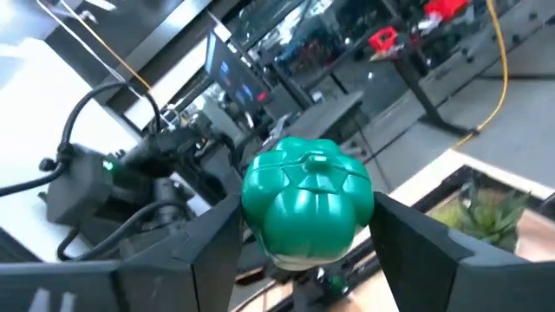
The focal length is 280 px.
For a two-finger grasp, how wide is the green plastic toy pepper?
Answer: Approx. 4.4 centimeters
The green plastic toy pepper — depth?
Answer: Approx. 9.1 centimeters
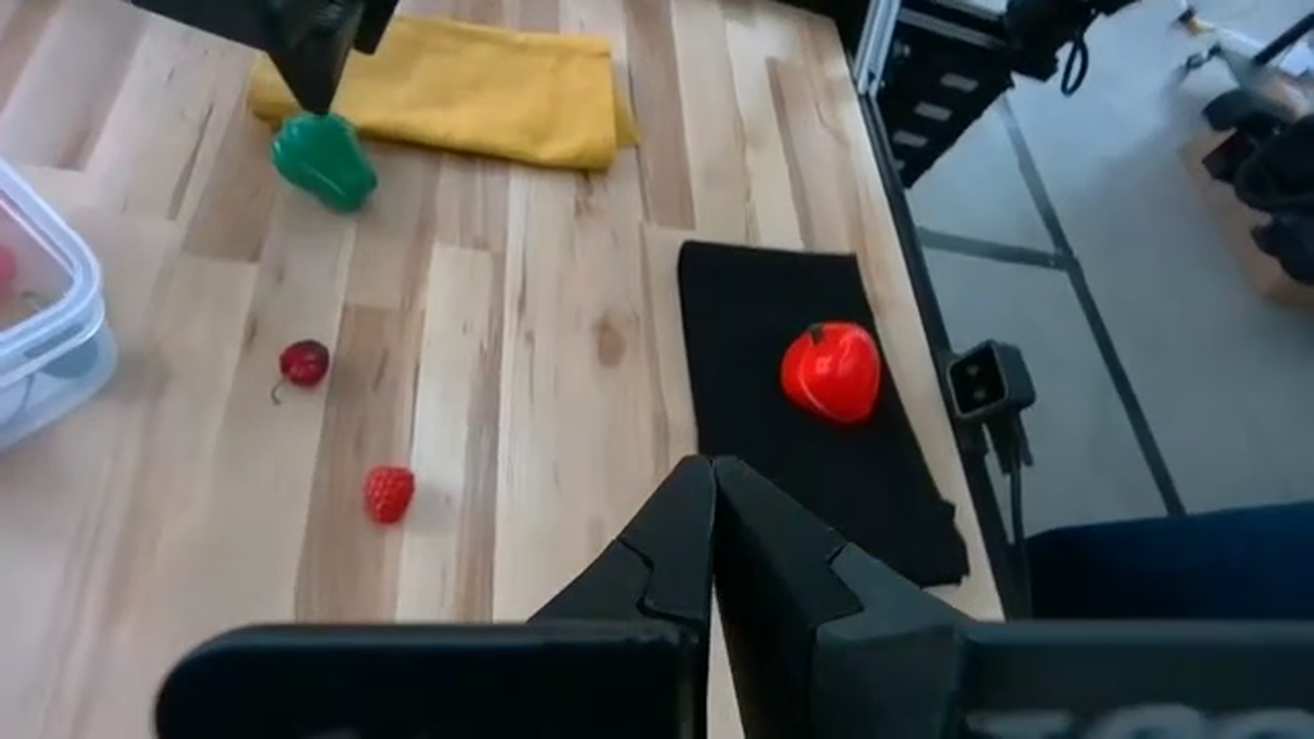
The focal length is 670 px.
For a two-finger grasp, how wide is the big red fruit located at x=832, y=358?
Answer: Approx. 5.9 centimeters
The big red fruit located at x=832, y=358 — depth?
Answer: Approx. 39.9 centimeters
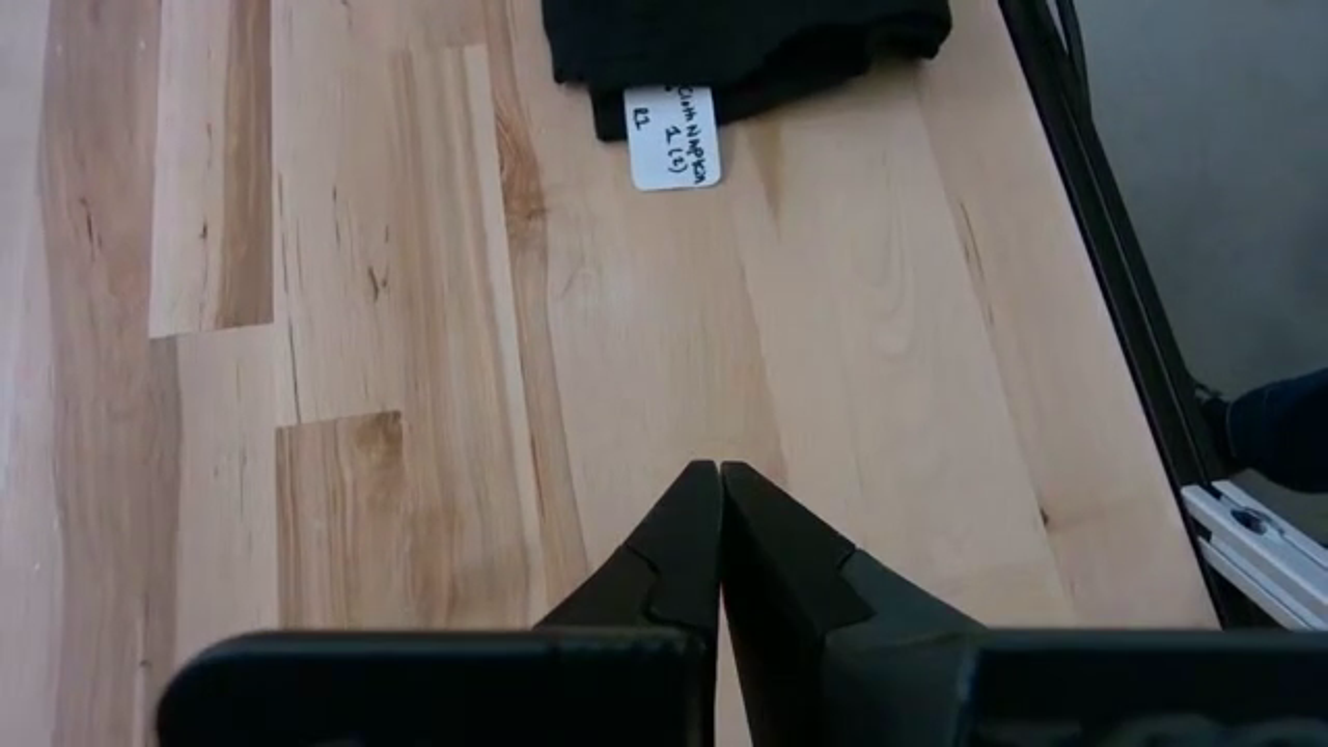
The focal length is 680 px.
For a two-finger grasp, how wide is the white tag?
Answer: Approx. 3.5 centimeters
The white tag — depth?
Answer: Approx. 26.8 centimeters
